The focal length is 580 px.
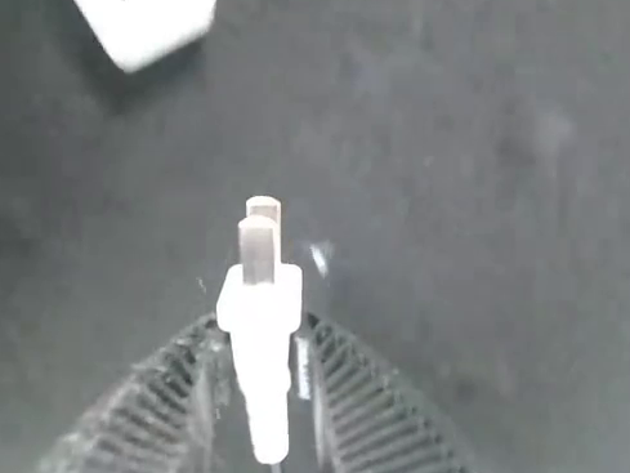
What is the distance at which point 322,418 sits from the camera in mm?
96

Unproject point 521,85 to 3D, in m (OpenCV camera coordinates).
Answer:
(0.065, -0.048, 0.190)

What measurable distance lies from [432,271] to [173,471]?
0.392 ft

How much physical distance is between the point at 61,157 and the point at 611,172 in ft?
0.566

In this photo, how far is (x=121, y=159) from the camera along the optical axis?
158 mm

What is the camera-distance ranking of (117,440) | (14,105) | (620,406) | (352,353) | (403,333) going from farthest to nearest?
(620,406) → (403,333) → (14,105) → (352,353) → (117,440)

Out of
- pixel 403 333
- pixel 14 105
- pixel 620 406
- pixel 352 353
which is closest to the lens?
pixel 352 353

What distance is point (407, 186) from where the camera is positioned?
0.181m

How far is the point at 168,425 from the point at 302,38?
0.120 meters

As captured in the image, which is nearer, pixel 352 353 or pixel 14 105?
pixel 352 353

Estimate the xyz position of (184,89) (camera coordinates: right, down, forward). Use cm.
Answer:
(-3.6, -4.1, 16.2)

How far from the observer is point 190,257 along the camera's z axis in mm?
164

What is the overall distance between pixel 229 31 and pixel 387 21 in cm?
4.7

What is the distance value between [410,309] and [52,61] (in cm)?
12.3

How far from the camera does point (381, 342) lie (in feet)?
0.591

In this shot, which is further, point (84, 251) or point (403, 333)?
point (403, 333)

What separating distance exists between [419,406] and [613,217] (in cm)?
14.0

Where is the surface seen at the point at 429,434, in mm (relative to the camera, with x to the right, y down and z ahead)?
(17, 30, 89)

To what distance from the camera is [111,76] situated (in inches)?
6.17

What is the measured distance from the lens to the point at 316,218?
6.82 inches

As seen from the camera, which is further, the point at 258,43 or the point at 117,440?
the point at 258,43

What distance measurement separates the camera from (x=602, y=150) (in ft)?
0.652

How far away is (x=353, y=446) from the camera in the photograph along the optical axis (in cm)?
8.8
